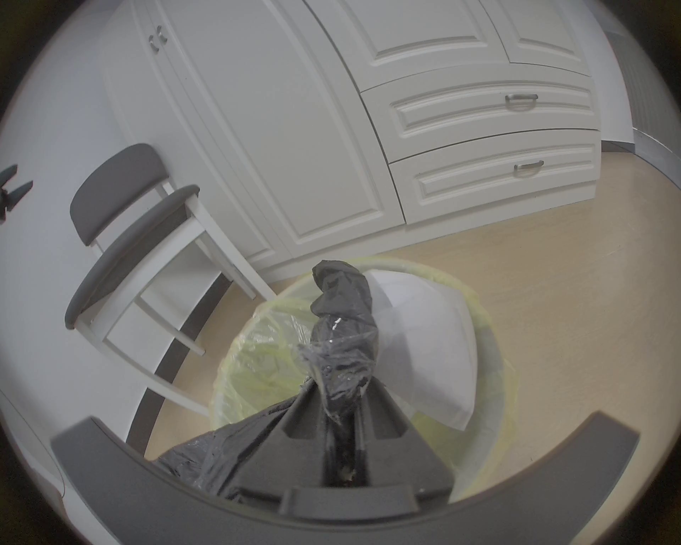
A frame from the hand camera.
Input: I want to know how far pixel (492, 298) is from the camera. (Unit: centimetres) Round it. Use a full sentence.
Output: The estimated depth of pixel (492, 298) from the camera is 32 cm.
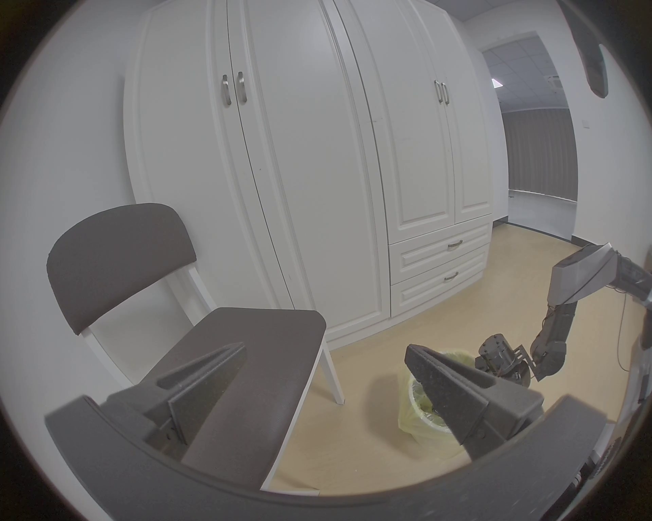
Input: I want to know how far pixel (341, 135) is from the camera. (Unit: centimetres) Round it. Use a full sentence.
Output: The estimated depth of pixel (341, 135) from the camera is 47 cm.
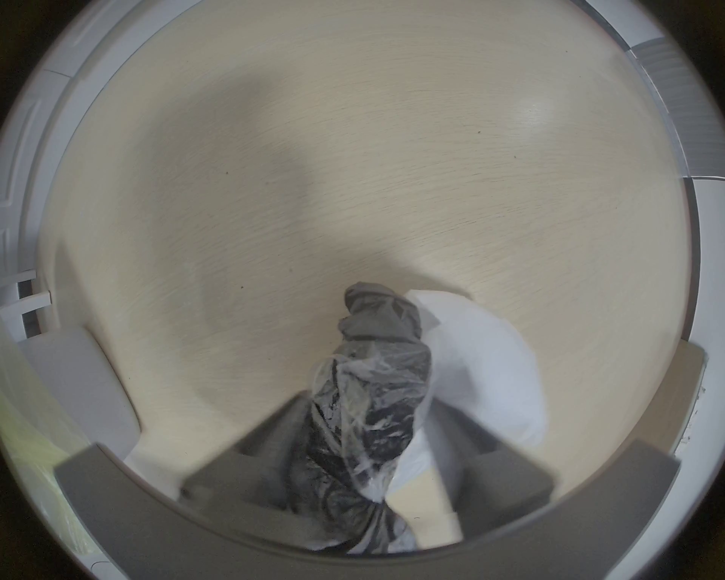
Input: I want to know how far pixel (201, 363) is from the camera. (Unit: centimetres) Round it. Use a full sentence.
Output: The estimated depth of pixel (201, 363) from the camera is 11 cm.
